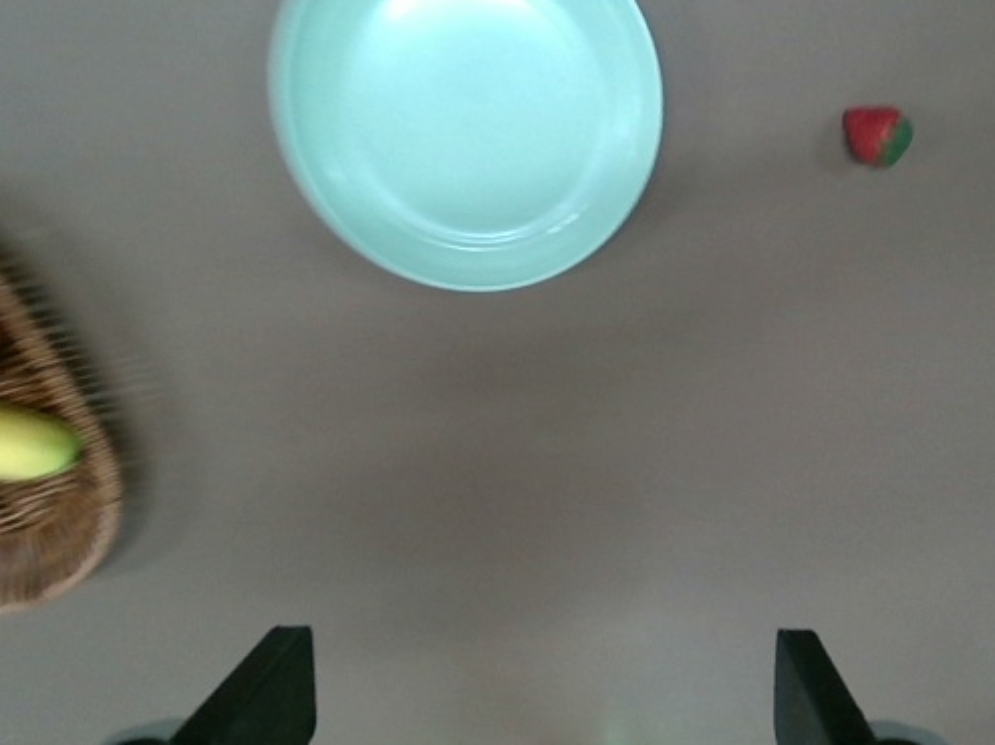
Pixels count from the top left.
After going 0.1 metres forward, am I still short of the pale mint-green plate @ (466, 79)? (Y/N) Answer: Y
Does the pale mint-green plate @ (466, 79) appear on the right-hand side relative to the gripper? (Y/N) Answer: N
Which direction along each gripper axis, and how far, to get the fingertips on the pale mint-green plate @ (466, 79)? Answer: left: 0.059 metres, up: 0.184 metres, forward: 0.266 metres
